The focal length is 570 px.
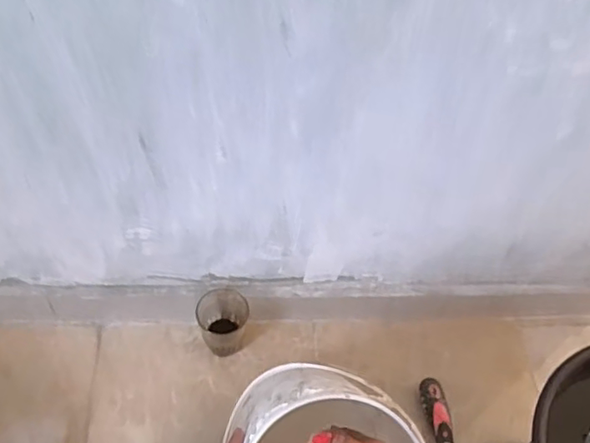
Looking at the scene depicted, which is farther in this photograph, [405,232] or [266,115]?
[405,232]

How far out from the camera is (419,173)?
606 millimetres

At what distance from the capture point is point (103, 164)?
564 millimetres

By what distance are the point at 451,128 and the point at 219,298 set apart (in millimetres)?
359

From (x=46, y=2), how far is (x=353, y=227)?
0.393m

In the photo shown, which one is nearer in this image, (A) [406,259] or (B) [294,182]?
(B) [294,182]

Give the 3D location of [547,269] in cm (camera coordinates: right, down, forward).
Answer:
(33.5, 6.5, 77.9)

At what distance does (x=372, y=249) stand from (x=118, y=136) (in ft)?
1.106

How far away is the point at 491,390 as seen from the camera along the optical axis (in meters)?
0.778

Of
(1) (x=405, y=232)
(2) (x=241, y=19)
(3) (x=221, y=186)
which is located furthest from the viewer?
(1) (x=405, y=232)

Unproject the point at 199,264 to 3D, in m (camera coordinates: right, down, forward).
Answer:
(-0.118, 0.054, 0.706)

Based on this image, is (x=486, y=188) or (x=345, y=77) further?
(x=486, y=188)

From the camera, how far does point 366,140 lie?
22.13 inches

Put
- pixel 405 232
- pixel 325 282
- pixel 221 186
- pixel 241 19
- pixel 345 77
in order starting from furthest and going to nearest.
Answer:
pixel 325 282 → pixel 405 232 → pixel 221 186 → pixel 345 77 → pixel 241 19

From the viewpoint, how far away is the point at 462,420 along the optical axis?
0.745 meters

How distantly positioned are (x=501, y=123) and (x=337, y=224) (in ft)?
0.679

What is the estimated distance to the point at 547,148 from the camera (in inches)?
23.05

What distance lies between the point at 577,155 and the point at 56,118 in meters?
0.507

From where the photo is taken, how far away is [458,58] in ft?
1.618

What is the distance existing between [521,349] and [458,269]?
0.160 metres

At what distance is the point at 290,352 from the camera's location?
78.3cm

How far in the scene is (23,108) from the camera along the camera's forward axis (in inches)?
19.83

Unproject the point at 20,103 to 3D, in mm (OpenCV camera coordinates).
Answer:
(-241, -103, 499)
